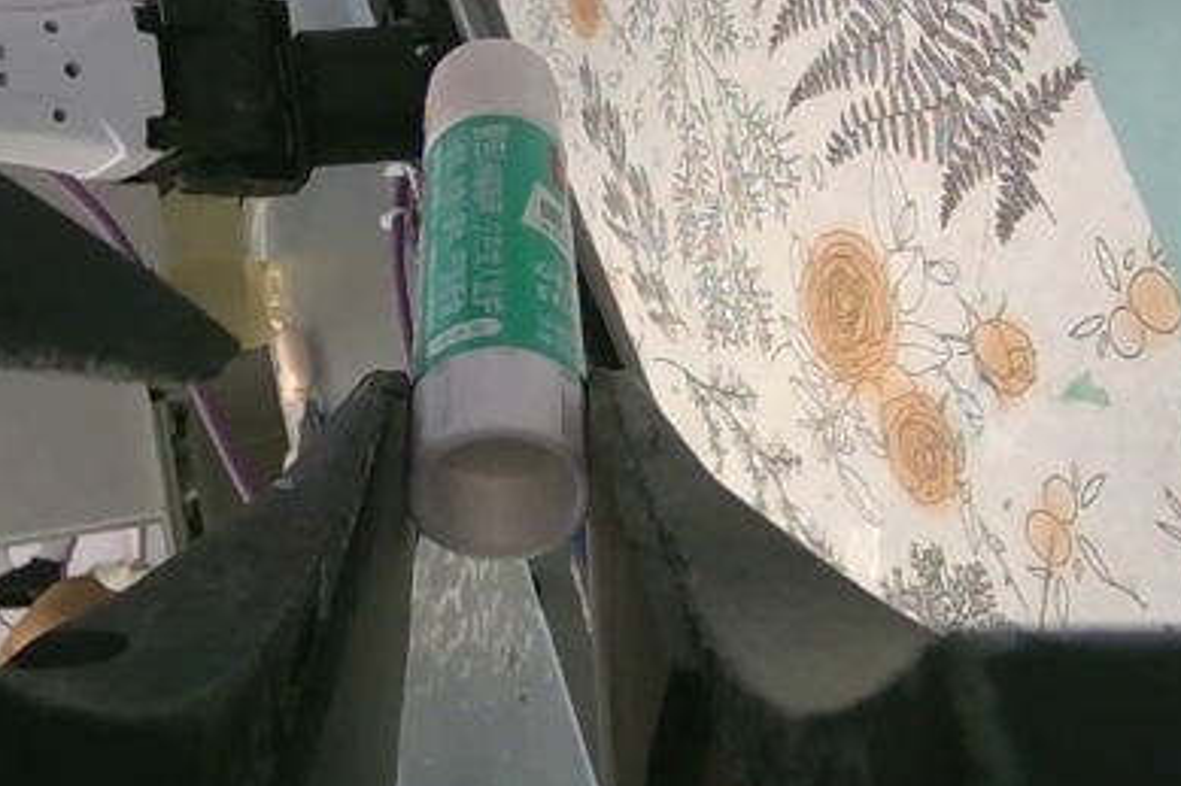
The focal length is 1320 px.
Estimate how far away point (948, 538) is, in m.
0.31
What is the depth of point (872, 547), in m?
0.34
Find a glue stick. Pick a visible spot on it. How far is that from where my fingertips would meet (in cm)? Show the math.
Where the fingertips would meet: at (503, 392), depth ≈ 14.9 cm
Glue stick: at (493, 247), depth ≈ 15.2 cm
Ahead = object depth - fingertip depth = 15.2 - 14.9 = 0.3 cm
Right of the fingertips ≈ -0.1 cm
Down from the fingertips ≈ -1.6 cm
Distance = sqrt(ahead^2 + right^2 + down^2) = sqrt(0.3^2 + (-0.1)^2 + (-1.6)^2) = 1.6 cm
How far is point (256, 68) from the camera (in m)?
0.55
